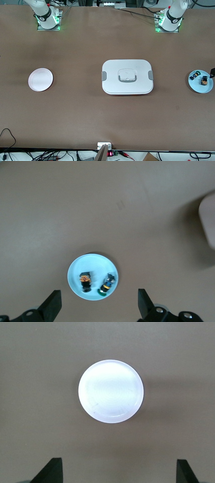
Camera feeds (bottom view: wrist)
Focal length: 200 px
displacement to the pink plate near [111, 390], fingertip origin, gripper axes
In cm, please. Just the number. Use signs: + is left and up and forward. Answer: 5.1, 2.0, 40.8
